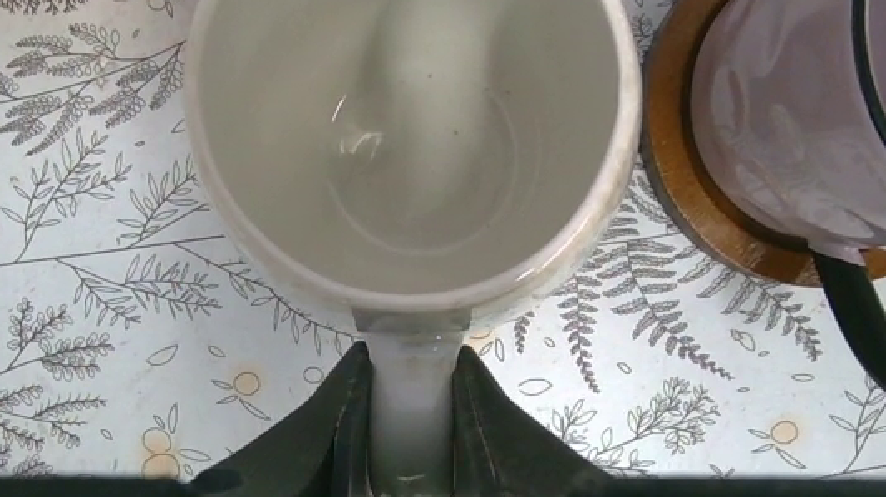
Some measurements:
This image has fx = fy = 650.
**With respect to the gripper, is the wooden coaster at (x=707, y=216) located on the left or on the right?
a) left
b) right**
b

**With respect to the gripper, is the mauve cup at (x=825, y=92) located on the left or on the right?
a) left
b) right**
b

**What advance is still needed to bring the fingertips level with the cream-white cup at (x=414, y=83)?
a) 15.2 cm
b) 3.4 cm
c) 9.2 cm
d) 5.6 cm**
d

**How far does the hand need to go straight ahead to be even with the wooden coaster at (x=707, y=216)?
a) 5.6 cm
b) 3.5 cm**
a

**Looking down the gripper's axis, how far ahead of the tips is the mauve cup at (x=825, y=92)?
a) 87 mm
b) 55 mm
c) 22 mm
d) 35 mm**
c

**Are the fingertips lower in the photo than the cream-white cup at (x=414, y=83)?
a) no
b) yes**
b

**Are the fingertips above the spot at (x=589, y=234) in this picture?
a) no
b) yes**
a

